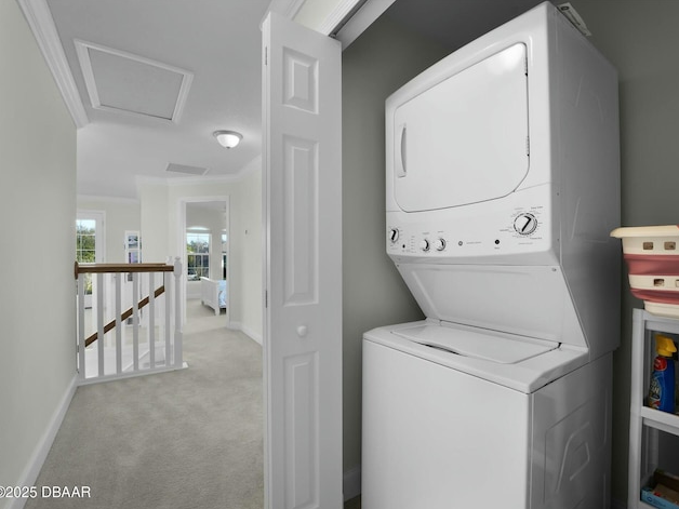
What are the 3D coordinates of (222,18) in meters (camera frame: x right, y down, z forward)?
(-0.64, -1.29, 1.89)

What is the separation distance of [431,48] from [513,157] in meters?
1.27

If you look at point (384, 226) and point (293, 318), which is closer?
point (293, 318)

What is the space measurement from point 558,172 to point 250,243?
4.63m

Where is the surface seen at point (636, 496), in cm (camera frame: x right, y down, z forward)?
(98, 80, 113)

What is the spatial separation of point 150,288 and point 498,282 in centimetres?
343

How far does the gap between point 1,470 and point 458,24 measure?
9.97 feet

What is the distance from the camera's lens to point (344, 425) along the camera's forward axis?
167 cm

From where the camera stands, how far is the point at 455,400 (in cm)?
110

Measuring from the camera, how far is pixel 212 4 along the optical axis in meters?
1.78

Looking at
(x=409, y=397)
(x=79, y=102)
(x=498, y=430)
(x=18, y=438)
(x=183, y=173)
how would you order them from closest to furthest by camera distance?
(x=498, y=430) → (x=409, y=397) → (x=18, y=438) → (x=79, y=102) → (x=183, y=173)

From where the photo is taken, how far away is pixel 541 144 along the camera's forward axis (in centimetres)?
103

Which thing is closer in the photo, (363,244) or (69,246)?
(363,244)

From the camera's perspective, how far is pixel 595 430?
1247 millimetres

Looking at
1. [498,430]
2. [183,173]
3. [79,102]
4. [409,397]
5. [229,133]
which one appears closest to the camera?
[498,430]

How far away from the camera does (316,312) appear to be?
4.65 feet

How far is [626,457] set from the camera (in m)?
1.48

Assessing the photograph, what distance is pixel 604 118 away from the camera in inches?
51.3

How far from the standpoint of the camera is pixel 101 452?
2.06 meters

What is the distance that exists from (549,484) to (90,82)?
139 inches

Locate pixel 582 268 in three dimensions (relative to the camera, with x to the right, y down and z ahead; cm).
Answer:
(82, 5, 116)

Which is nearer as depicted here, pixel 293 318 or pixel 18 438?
pixel 293 318

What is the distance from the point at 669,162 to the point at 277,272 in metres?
1.62
